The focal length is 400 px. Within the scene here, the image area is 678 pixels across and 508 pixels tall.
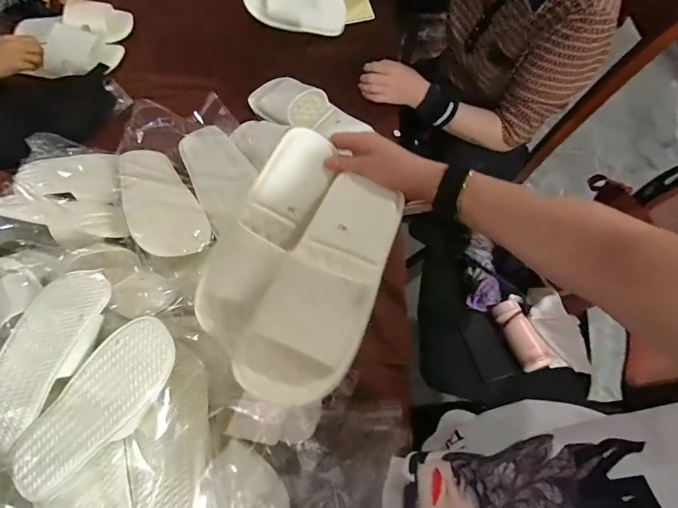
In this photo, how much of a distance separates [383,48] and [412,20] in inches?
29.28

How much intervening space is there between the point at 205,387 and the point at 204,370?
0.021 metres

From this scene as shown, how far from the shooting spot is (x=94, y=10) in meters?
0.881

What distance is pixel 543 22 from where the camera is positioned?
0.726m

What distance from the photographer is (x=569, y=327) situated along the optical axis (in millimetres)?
905

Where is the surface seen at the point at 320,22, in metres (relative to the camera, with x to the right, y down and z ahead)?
(-0.042, -0.500, 0.858)

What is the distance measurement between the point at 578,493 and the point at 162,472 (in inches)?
17.41

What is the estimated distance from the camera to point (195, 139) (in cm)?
72.4

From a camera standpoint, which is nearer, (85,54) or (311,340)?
(311,340)

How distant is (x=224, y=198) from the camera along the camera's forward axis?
0.652 metres

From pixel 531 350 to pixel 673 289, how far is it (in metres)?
0.658

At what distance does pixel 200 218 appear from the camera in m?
0.629

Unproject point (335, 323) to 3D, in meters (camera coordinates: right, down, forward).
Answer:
(-0.004, 0.066, 0.377)

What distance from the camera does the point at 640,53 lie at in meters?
0.787

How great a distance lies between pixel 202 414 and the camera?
48.2 cm

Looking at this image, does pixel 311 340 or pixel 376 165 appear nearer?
pixel 311 340

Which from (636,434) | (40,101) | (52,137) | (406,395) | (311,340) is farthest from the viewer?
(40,101)

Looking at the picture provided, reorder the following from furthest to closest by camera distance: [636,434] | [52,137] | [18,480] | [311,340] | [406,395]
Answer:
[52,137]
[406,395]
[18,480]
[311,340]
[636,434]

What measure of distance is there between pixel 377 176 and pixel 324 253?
11.6cm

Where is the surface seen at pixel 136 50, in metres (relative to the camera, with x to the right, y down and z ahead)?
(-0.456, -0.457, 0.870)

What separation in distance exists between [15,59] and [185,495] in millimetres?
918

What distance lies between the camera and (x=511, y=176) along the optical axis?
1050mm

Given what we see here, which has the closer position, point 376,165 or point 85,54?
point 376,165
